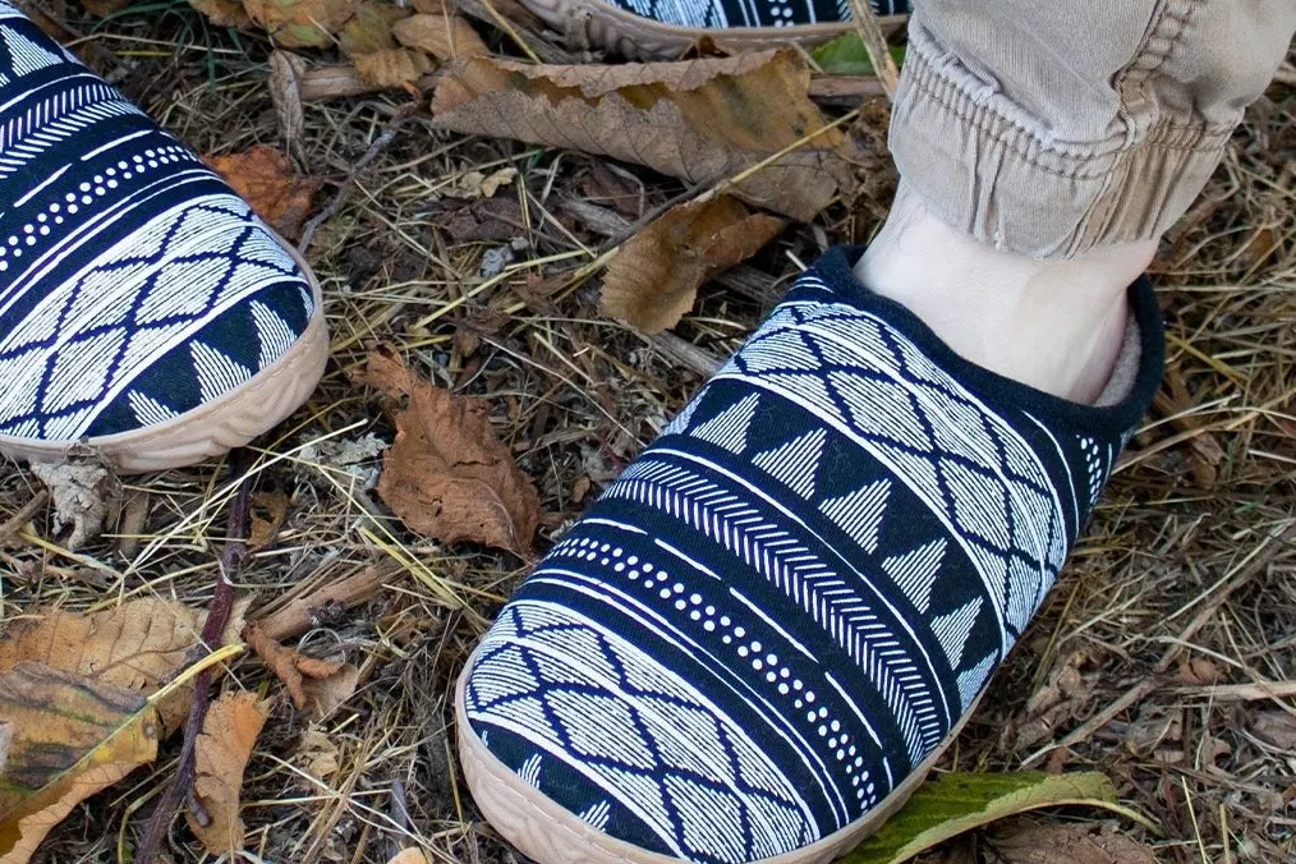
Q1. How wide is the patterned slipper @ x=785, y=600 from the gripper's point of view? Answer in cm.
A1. Approximately 11.6 cm

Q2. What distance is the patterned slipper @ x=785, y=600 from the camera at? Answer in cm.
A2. Approximately 83.7 cm

